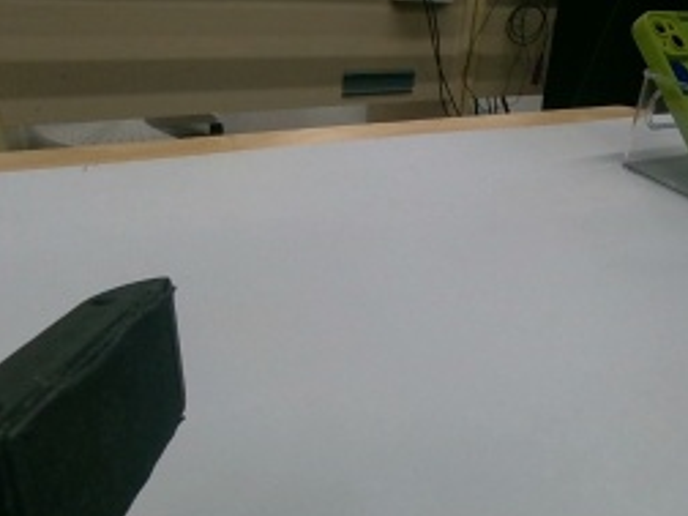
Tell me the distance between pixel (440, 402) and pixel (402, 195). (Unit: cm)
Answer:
Around 18.8 centimetres.
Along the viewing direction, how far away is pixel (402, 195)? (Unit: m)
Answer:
Around 0.379 metres.
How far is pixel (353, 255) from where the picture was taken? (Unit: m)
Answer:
Around 0.309 metres.
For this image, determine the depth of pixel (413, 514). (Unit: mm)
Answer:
Around 175 millimetres.
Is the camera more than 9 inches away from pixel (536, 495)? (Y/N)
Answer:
N.
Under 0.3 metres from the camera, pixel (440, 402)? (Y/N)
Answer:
Y.
